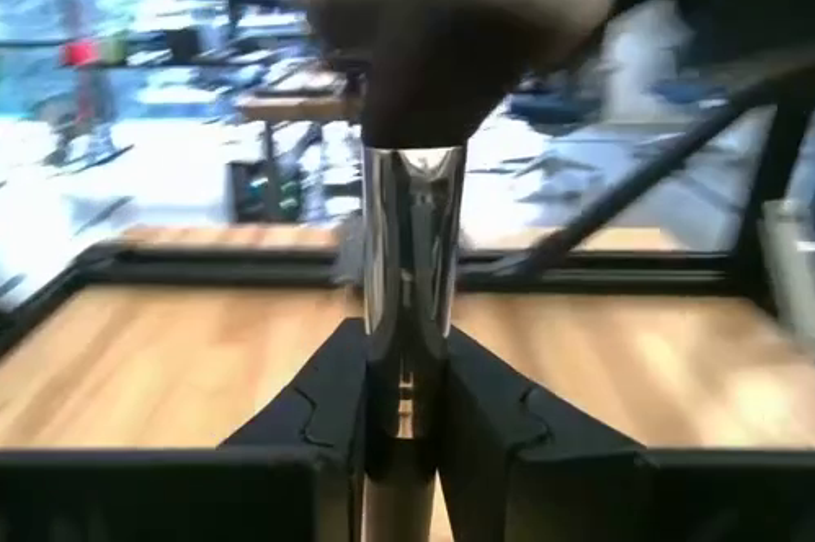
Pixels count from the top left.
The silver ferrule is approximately 13 millimeters in width.
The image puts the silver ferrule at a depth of 72 millimeters.
